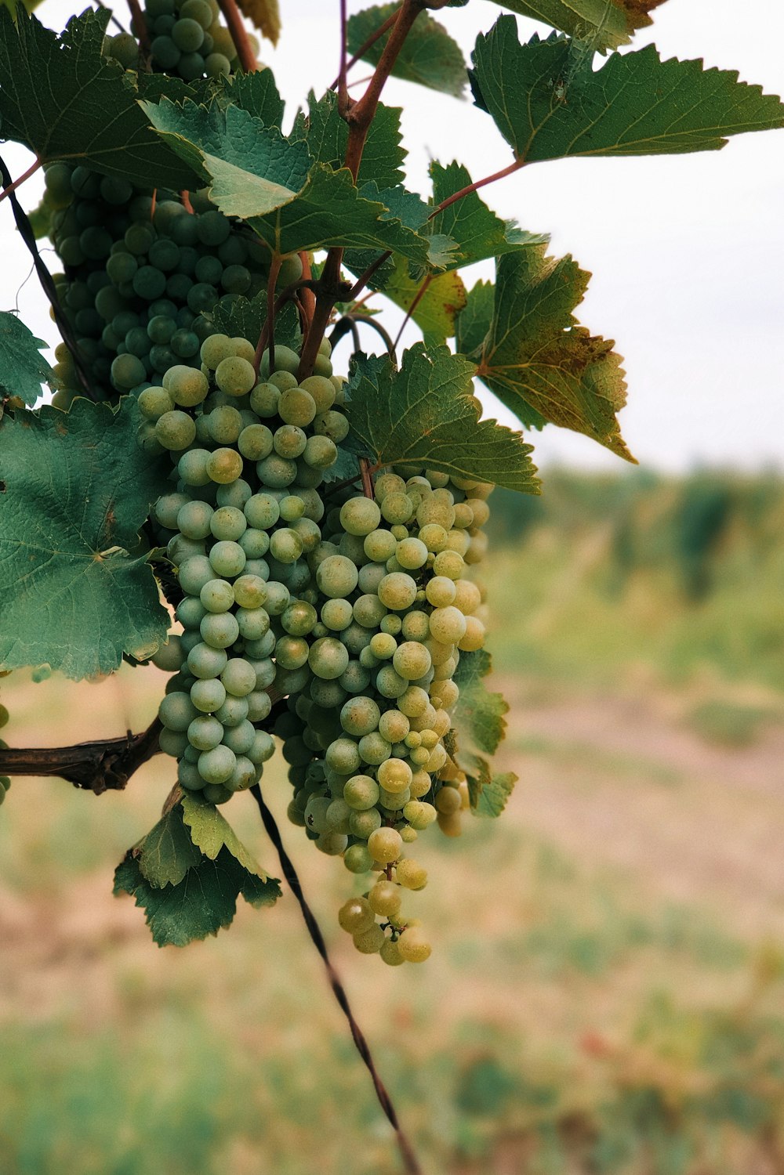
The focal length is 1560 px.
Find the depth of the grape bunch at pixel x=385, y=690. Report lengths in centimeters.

It's 55.3 centimeters away.

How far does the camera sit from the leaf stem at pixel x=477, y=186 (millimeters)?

Looks like 574 millimeters.

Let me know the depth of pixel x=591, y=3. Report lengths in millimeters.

Somewhere near 553 millimeters.

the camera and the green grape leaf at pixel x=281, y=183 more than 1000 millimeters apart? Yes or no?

No.

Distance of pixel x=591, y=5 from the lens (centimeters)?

The depth is 55.3 centimeters.

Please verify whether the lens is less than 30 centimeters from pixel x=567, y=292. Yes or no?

No.

